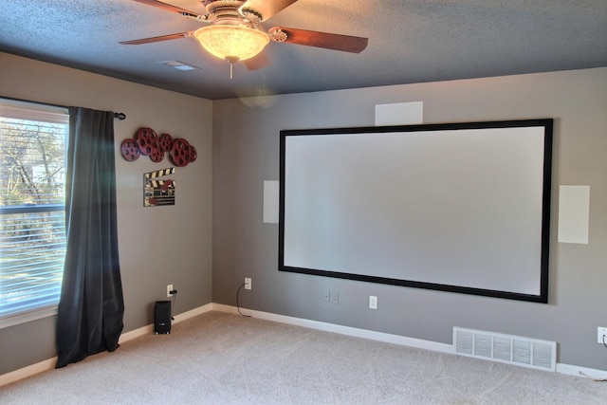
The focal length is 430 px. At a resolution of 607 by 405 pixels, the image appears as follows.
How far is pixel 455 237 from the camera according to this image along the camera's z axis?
374cm

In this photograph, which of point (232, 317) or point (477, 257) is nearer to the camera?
point (477, 257)

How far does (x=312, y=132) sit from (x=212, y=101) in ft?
4.42

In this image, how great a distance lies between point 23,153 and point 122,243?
1137 mm

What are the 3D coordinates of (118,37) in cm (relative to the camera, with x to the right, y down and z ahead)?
(-117, -105, 271)

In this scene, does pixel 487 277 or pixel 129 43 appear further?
pixel 487 277

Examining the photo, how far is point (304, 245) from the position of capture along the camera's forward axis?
4.43 m

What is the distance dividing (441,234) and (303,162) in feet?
5.02

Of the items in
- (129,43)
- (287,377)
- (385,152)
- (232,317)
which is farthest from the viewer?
(232,317)

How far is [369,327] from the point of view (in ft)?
13.6

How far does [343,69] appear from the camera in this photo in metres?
3.41

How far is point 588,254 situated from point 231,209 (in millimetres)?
3418

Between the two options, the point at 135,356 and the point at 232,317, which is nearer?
the point at 135,356

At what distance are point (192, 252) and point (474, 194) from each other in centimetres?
298

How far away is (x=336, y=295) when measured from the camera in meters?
4.30

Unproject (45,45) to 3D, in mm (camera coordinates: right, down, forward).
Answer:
(-1732, -1059, 2877)

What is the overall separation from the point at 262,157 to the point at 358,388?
8.36ft

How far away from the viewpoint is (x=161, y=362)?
11.5 feet

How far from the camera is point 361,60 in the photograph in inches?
124

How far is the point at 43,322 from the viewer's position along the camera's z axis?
3350mm

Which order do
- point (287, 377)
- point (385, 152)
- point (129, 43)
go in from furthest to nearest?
1. point (385, 152)
2. point (287, 377)
3. point (129, 43)

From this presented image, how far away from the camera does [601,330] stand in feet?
10.8

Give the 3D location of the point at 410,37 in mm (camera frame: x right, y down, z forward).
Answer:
(651, -1008, 2611)
